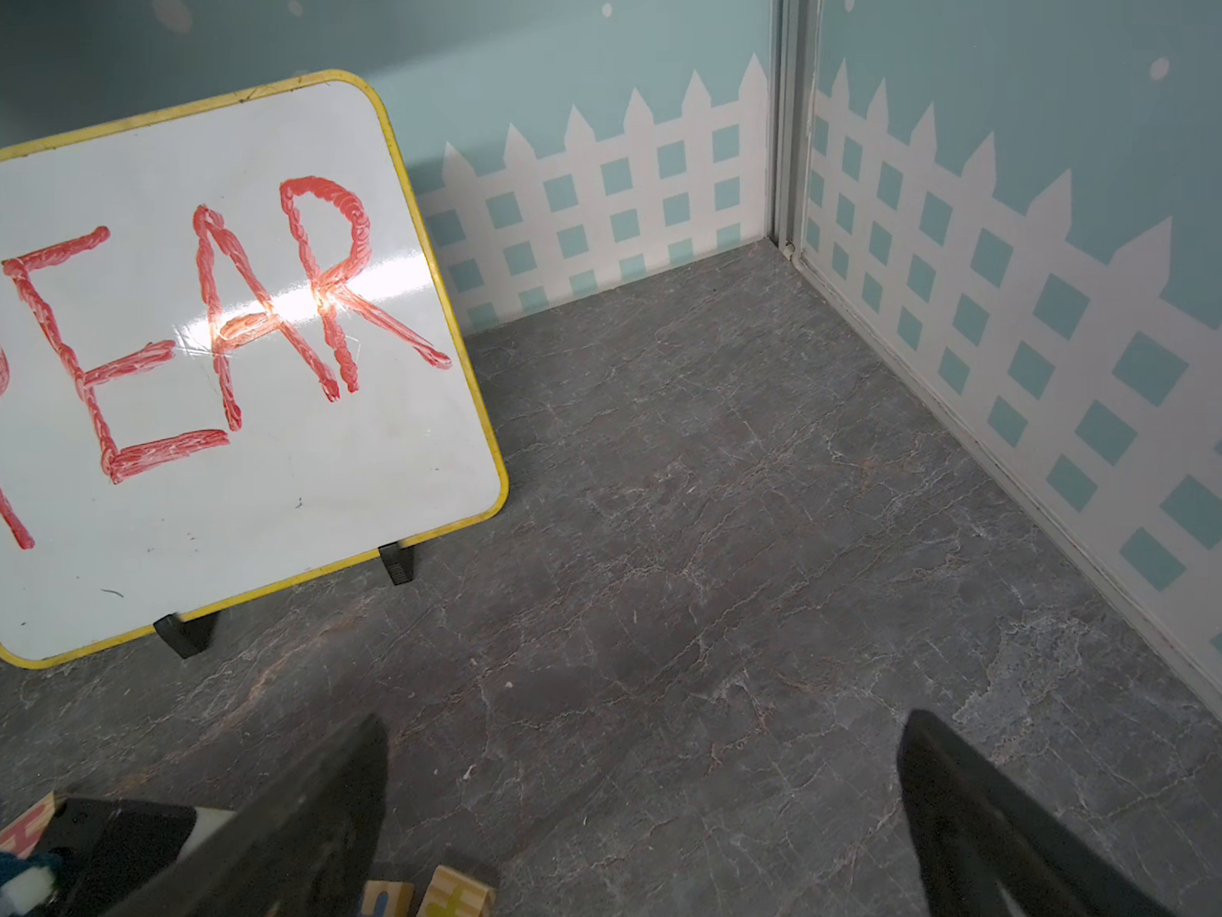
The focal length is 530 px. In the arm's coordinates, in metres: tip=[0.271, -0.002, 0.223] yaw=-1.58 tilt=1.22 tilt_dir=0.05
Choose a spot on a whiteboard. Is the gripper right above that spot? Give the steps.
Whiteboard: at (157, 494)
Where the gripper would land: (718, 897)
Error right in the image ≈ -0.347 m
Error up in the image ≈ 0.190 m
Image right, in the arm's axes = (cos(yaw), sin(yaw)) = (cos(-1.58), sin(-1.58)) = (-0.009, -1.000)
Image up, in the arm's axes = (-sin(yaw), cos(yaw)) = (1.000, -0.009)
Move = error right × image right + error up × image up = -0.347 × (-0.009, -1.000) + 0.190 × (1.000, -0.009) = (0.193, 0.345) m
Target = tip + move = (0.271, -0.002) + (0.193, 0.345) = (0.464, 0.343) m
Distance to move = √(0.193² + 0.345²) = 0.395 m
Lined up (within 0.02 m)? 0.395 ≥ 0.02, so no
